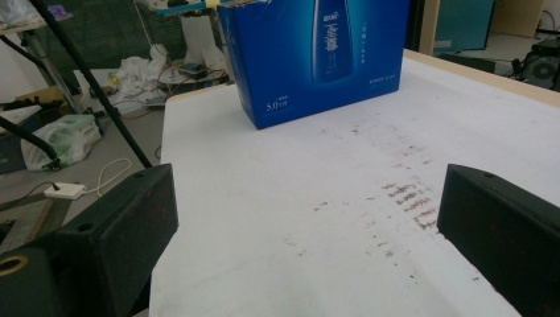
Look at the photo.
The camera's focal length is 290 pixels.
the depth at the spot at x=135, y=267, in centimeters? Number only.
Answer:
6.7
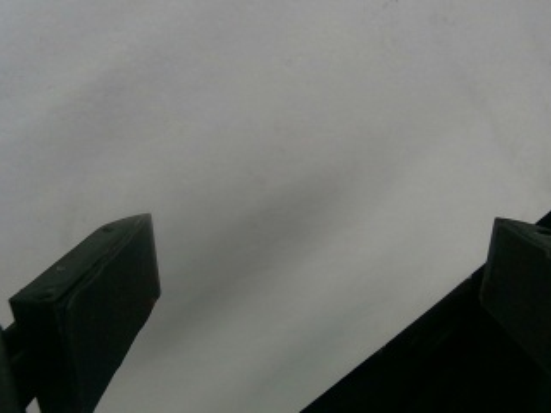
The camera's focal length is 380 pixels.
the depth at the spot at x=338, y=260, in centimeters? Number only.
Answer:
15.0
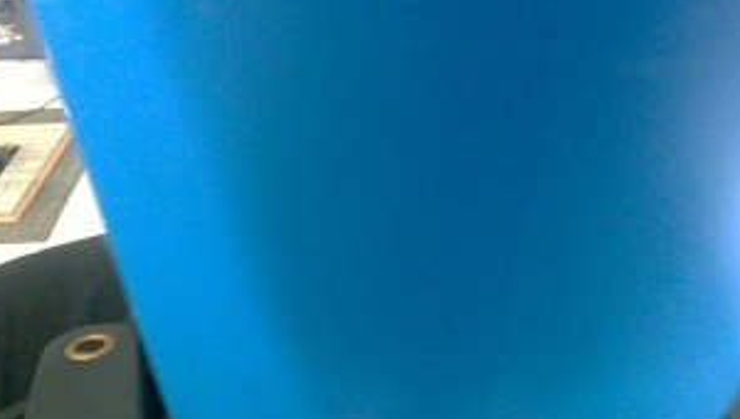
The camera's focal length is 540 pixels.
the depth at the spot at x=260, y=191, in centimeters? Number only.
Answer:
4.1
